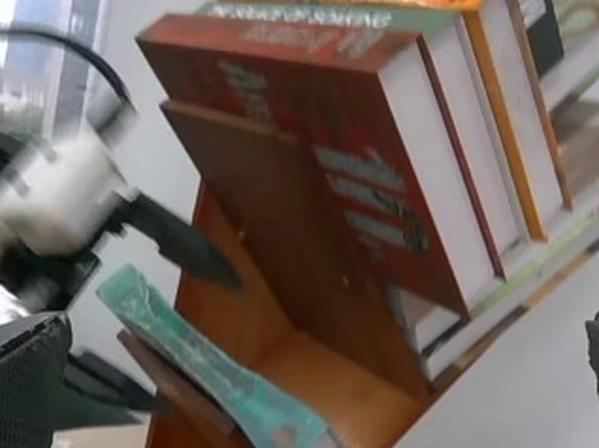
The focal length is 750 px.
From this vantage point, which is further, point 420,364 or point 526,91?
point 420,364

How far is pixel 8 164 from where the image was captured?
374 mm

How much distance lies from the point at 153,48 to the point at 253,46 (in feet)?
0.314

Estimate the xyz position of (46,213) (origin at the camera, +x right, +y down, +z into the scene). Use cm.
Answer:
(-11.9, -0.5, 34.3)

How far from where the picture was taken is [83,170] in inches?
14.26

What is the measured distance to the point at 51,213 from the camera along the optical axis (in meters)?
0.344

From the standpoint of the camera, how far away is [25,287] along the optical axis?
0.361m

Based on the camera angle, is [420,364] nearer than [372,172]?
No

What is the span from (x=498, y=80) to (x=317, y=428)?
0.626 ft

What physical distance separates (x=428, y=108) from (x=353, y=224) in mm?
106

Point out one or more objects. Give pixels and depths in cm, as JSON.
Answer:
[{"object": "book", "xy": [262, 432], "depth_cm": 37.2}]

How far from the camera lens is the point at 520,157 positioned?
0.382m

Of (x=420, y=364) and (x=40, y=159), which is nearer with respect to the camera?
(x=40, y=159)

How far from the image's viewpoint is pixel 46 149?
1.190ft

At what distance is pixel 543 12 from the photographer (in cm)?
46.8

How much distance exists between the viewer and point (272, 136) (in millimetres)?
425

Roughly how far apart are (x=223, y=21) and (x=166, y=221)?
125 mm

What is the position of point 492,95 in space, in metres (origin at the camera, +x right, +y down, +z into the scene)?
(0.093, -0.062, 0.367)
